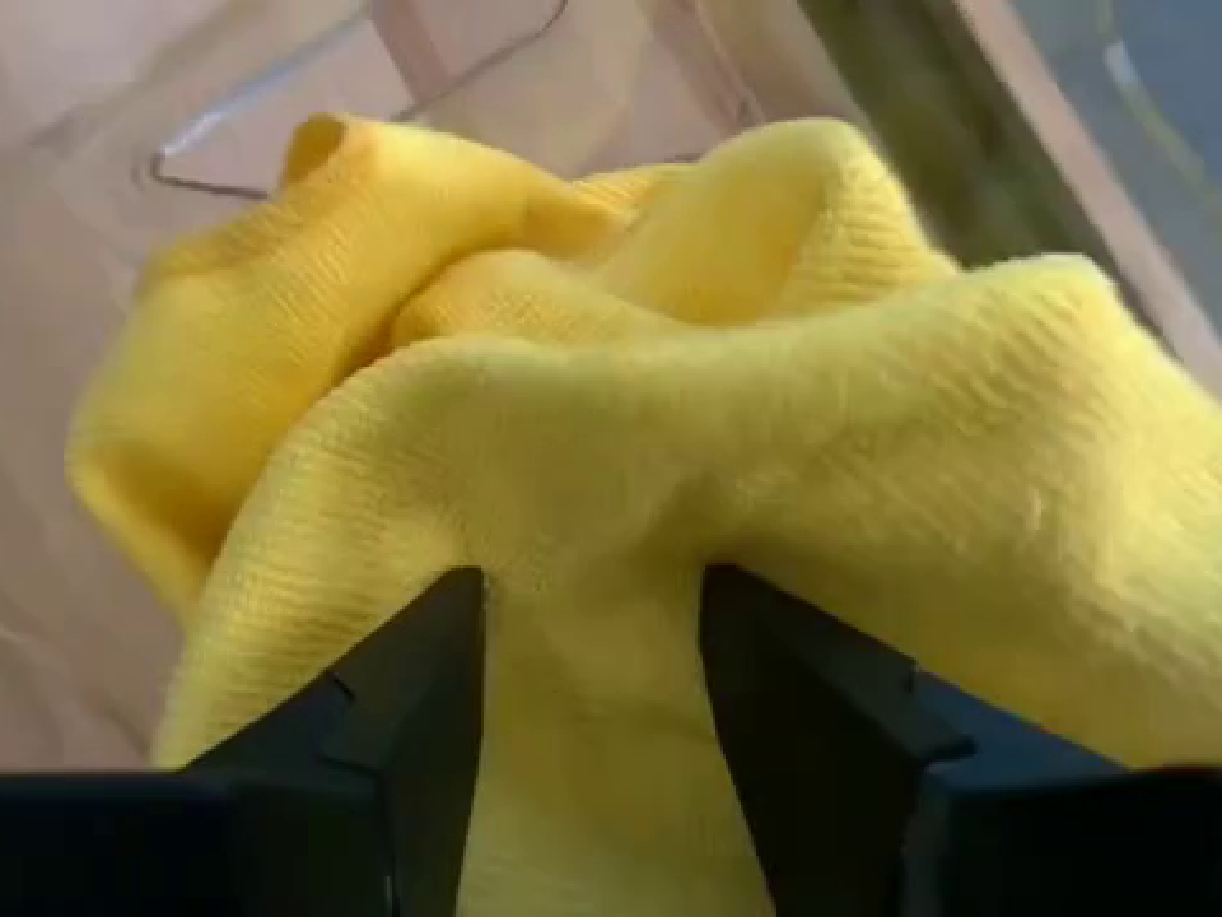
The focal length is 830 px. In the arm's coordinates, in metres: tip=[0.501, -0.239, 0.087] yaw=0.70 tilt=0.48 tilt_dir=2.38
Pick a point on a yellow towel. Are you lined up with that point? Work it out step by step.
Yellow towel: pixel (627, 378)
Spot straight below the gripper: (608, 602)
Error right in the picture ≈ 0.002 m
Error up in the picture ≈ 0.026 m
Picture right, in the arm's axes = (cos(yaw), sin(yaw)) = (cos(0.70), sin(0.70)) = (0.765, 0.644)
Picture up, in the arm's axes = (-sin(yaw), cos(yaw)) = (-0.644, 0.765)
Move = error right × picture right + error up × picture up = 0.002 × (0.765, 0.644) + 0.026 × (-0.644, 0.765) = (-0.015, 0.021) m
Target = tip + move = (0.501, -0.239) + (-0.015, 0.021) = (0.486, -0.218) m
Length of the move = √((-0.015)² + 0.021²) = 0.026 m
Lined up (within 0.02 m)? 0.026 ≥ 0.02, so no
